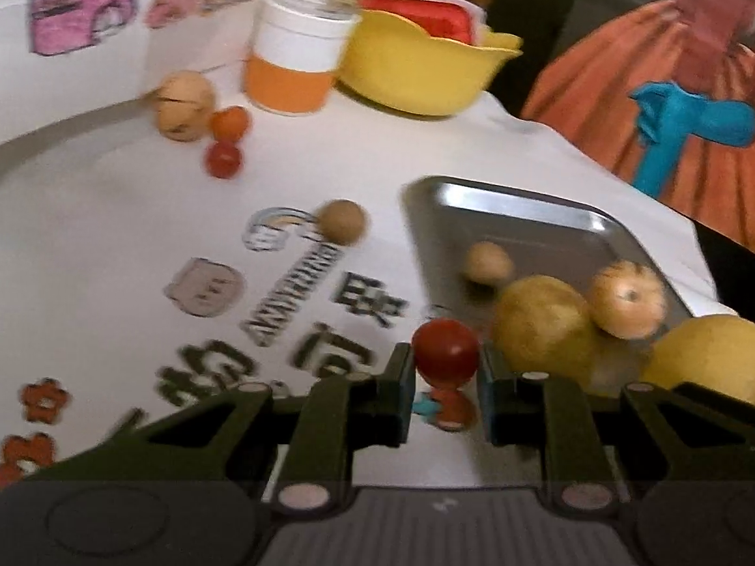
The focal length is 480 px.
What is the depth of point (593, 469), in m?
0.07
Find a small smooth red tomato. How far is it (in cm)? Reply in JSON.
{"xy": [445, 350], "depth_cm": 15.0}
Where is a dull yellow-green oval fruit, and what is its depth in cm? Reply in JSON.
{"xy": [541, 331], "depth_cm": 21.7}
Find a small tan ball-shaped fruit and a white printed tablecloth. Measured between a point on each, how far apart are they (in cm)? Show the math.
Small tan ball-shaped fruit: at (490, 260), depth ≈ 29.1 cm
White printed tablecloth: at (115, 204), depth ≈ 22.8 cm
Difference in the image plane ≈ 21.8 cm
Depth difference = 29.1 - 22.8 = 6.3 cm
Distance = √(difference in the image plane² + depth difference²) = √(21.8² + 6.3²) = 22.7 cm
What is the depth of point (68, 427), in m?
0.13
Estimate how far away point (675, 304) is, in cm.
34.5
